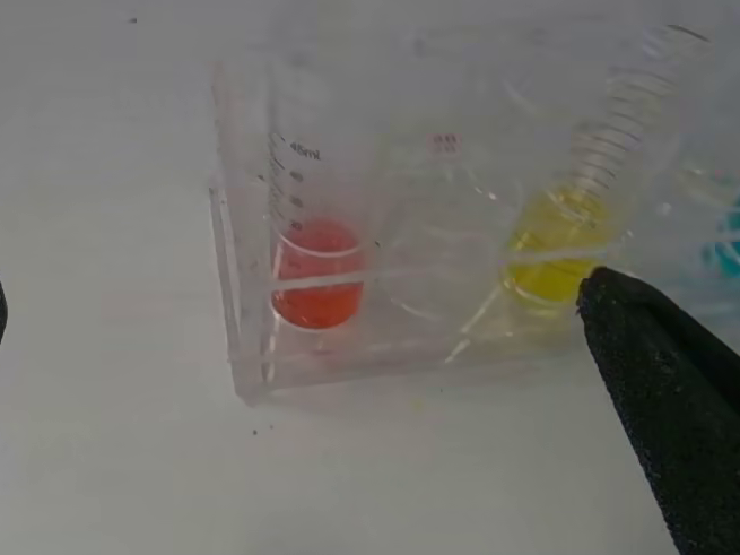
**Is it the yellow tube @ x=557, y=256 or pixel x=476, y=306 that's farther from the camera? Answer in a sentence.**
When the yellow tube @ x=557, y=256 and pixel x=476, y=306 are compared by camera distance, the farther is pixel x=476, y=306.

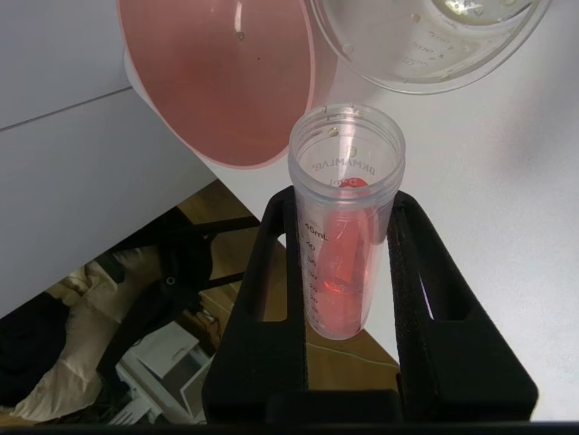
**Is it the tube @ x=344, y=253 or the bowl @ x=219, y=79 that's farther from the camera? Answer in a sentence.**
When the tube @ x=344, y=253 and the bowl @ x=219, y=79 are compared by camera distance, the farther is the bowl.

